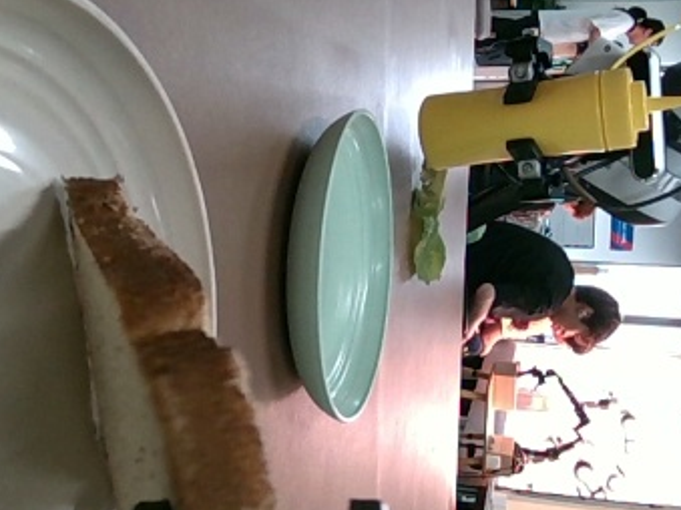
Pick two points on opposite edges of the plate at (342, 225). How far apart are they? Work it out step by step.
True size ≈ 19.3 cm
Opposite edges: (340, 119), (340, 418)
Size in the image = 418 - 119 = 299 px
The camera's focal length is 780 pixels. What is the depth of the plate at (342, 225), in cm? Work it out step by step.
Distance from the camera = focal length * true size / size in the image = 780 * 19.3 / 299 = 50.3 cm
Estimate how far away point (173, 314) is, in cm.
16.6
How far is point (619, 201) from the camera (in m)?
0.656
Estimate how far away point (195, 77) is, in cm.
32.0
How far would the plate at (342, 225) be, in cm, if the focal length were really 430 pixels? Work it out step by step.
Distance from the camera = focal length * true size / size in the image = 430 * 19.3 / 299 = 27.8 cm
